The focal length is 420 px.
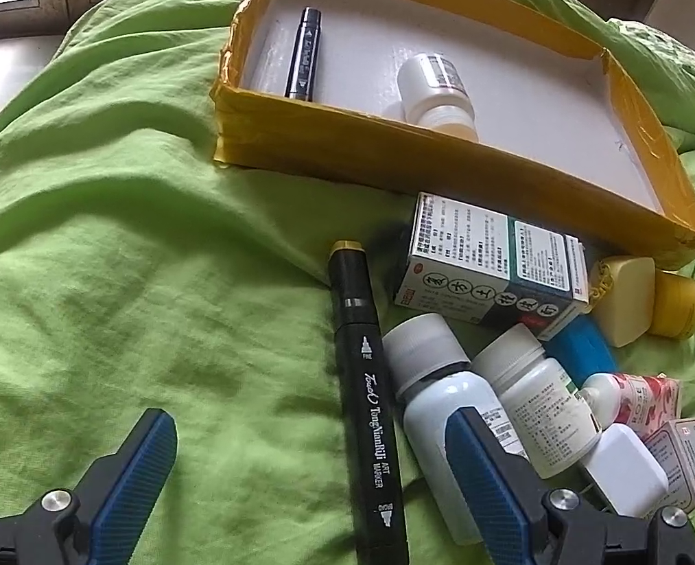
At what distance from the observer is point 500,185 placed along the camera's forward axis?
18.3 centimetres

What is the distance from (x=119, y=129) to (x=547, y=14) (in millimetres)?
391

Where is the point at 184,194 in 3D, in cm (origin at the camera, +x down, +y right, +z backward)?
(-3.3, -6.0, -14.7)

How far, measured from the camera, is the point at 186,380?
0.419 feet

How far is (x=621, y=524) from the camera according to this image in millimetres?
64

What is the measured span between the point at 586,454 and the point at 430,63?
0.200 metres

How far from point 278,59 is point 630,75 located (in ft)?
1.188

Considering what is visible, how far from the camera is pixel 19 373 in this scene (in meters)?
0.097

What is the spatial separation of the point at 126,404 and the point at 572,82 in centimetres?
41.0

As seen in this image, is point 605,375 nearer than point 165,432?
No

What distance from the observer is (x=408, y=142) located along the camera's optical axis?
0.166 meters

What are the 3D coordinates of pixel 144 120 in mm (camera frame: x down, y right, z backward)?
(-76, -91, -168)

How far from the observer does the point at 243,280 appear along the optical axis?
0.151 meters

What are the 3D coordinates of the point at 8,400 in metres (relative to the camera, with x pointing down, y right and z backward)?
(0.034, -0.099, -0.091)

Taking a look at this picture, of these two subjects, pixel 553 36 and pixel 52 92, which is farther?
pixel 553 36

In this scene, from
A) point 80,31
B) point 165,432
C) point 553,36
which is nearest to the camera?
point 165,432

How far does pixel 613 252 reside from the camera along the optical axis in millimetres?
219

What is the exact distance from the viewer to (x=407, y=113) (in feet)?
0.666

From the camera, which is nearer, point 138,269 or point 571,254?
point 138,269

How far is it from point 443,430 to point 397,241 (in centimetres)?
8.6

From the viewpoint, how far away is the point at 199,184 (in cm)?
15.3

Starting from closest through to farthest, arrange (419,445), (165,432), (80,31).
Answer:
(165,432) → (419,445) → (80,31)

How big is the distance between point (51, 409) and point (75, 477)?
0.072 ft
